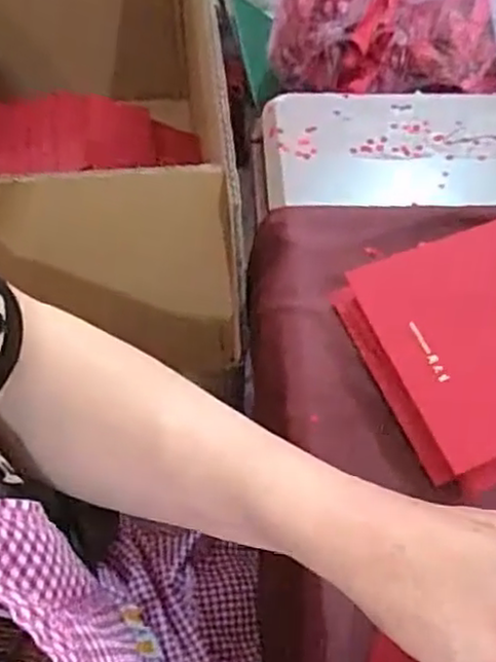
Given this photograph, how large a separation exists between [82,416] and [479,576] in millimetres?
185

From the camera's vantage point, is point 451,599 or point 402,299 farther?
point 402,299

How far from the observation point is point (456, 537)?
0.787ft

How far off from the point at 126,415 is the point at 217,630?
0.898ft

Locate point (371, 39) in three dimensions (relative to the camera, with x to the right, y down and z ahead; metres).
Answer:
(0.139, -0.313, 0.826)

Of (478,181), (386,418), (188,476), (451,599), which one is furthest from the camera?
(478,181)

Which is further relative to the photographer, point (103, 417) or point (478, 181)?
point (478, 181)

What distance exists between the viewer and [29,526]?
0.262 meters

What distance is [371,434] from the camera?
393mm

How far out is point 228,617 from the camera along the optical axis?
0.524 metres

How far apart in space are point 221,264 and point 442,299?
15.9 cm

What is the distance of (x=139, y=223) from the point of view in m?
0.475

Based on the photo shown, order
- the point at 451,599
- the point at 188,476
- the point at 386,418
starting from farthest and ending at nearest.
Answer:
1. the point at 386,418
2. the point at 188,476
3. the point at 451,599

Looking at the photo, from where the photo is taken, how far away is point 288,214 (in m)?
0.503

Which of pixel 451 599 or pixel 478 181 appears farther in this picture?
pixel 478 181

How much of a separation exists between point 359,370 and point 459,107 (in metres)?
0.268

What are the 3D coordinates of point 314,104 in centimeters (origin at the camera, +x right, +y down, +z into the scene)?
(5.3, -16.8, 56.9)

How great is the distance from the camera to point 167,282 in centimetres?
50.3

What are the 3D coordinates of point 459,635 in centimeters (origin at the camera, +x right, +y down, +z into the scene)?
(7.5, 10.7, 22.8)

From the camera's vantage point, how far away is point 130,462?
0.314 metres

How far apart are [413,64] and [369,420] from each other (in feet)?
1.771

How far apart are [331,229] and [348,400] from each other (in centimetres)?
13.9

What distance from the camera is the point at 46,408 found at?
0.326 meters
